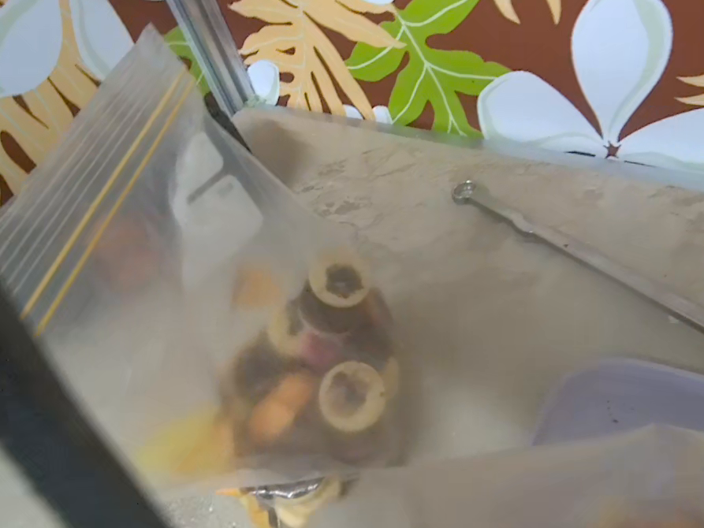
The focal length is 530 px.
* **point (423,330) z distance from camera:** 31.6 centimetres
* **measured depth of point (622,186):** 34.7 centimetres
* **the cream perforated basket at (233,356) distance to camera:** can't see any cream perforated basket
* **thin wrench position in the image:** (638,292)
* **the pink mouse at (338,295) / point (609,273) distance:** no pink mouse in this image
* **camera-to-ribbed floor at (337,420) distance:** not in the image
